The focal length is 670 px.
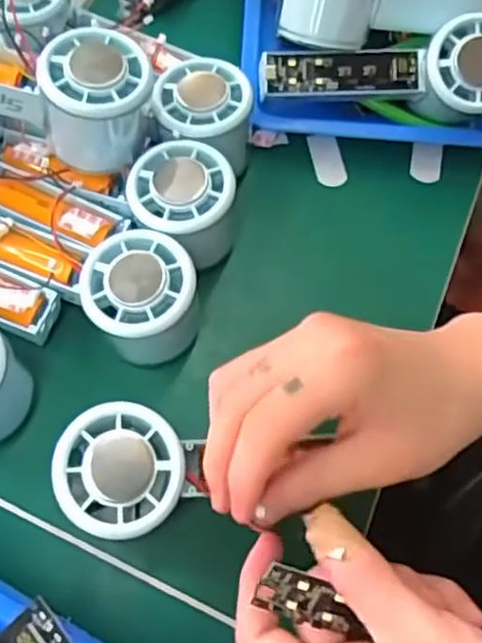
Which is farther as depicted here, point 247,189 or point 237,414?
point 247,189

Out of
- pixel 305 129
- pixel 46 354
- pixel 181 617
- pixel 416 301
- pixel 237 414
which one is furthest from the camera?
pixel 416 301

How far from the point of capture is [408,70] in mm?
396

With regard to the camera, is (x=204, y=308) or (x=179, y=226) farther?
(x=204, y=308)

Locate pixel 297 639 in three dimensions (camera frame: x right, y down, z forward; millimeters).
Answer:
(22, 125, 280)

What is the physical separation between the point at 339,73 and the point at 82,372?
0.233 metres

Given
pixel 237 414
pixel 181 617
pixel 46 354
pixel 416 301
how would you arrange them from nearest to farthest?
pixel 237 414 < pixel 181 617 < pixel 46 354 < pixel 416 301

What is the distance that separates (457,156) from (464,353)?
0.178 metres

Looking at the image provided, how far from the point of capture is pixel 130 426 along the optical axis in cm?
30.8

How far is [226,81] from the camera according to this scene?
0.375 metres

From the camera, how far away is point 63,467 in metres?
0.298

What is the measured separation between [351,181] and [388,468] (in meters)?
0.216

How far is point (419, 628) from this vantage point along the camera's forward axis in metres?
0.253

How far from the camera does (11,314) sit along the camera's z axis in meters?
0.350

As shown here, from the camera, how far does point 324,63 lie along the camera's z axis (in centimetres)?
39.5

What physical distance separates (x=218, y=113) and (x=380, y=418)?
0.193m

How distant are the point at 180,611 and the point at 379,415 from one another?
5.81 inches

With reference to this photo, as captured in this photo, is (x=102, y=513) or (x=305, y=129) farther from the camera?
(x=305, y=129)

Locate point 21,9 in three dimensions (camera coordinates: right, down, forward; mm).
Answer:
(-133, -190, 384)

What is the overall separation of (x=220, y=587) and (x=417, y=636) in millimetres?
120

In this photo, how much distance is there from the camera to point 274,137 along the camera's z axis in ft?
1.386

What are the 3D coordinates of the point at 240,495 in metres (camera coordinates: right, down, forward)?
(-0.001, 0.068, 0.272)

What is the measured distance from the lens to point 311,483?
0.277 metres
